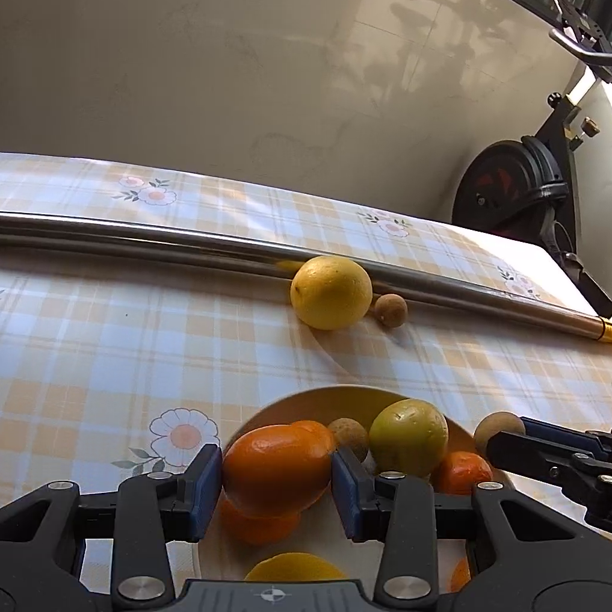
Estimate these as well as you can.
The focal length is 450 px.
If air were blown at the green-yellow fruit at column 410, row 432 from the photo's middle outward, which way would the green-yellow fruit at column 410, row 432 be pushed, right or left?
right
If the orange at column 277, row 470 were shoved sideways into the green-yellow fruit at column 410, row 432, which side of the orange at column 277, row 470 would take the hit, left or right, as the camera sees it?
right
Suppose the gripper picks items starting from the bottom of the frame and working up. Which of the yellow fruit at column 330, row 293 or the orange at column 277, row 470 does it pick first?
the orange
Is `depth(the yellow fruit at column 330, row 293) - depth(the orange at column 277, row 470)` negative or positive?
positive
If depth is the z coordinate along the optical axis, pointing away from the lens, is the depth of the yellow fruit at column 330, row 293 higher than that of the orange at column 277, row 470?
yes
